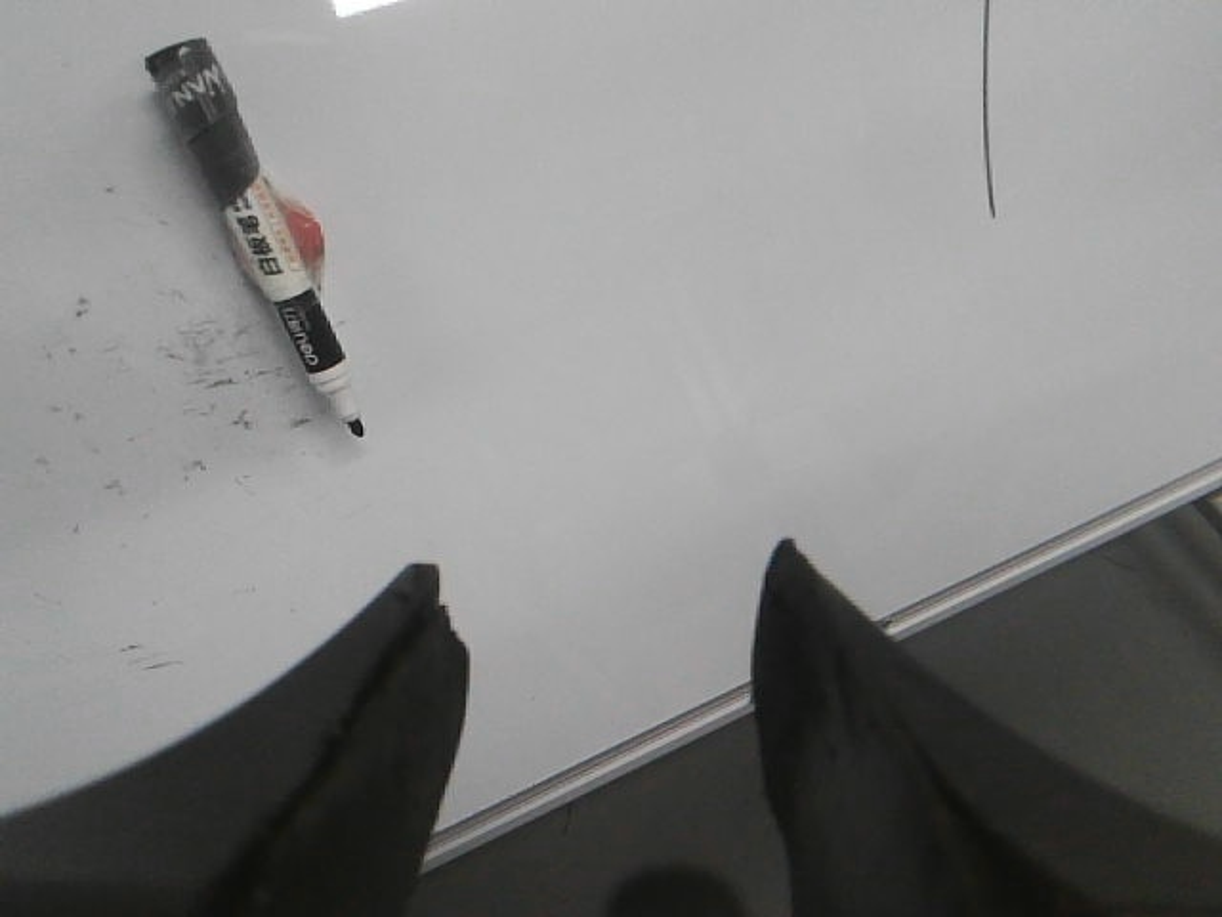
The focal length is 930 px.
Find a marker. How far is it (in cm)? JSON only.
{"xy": [277, 234], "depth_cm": 30.7}
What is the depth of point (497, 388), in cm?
37.5
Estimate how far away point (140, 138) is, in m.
0.306
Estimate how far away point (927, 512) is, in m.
0.468
